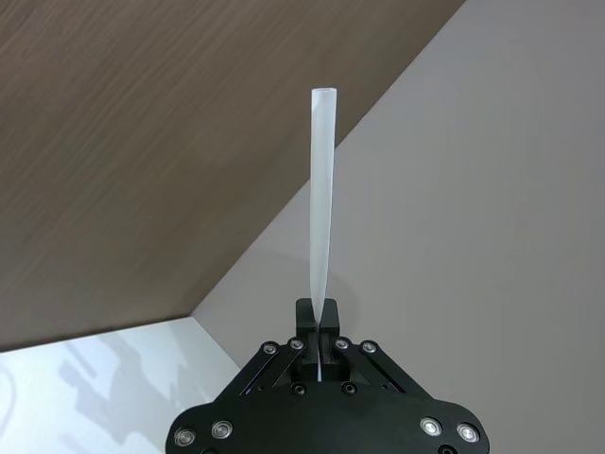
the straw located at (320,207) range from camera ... 5.8 in
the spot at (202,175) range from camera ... 17.2 in
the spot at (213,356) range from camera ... 27.5 in
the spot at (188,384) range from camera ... 22.4 in
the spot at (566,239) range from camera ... 23.9 in
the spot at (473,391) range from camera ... 24.7 in
